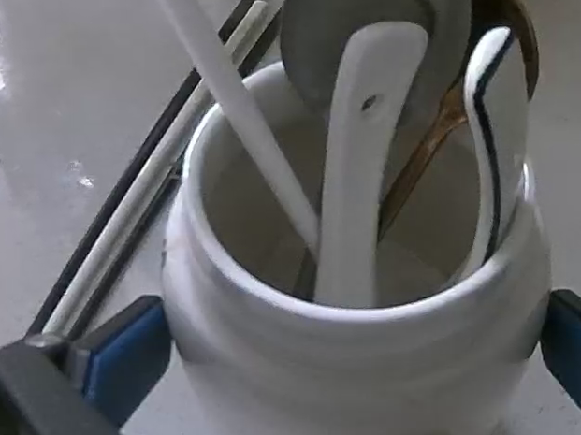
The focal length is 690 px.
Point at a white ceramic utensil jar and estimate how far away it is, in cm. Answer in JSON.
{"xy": [318, 398], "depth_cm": 10.2}
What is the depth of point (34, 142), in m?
0.298
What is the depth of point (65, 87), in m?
0.323
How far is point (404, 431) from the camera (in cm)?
10.6
